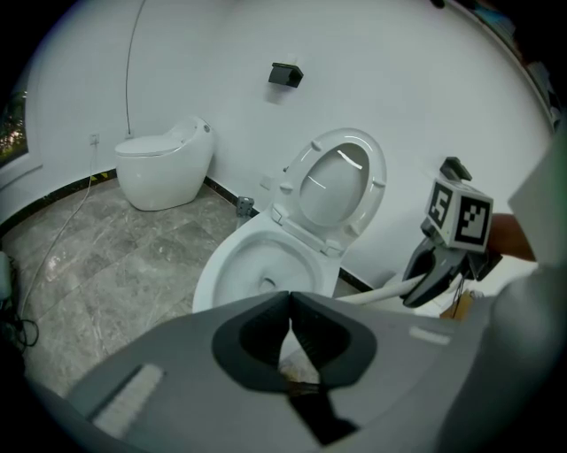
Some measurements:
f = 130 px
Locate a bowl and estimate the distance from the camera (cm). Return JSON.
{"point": [252, 264], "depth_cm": 52.2}

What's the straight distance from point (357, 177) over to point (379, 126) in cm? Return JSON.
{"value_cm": 44.7}

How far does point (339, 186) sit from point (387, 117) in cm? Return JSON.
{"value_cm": 55.5}

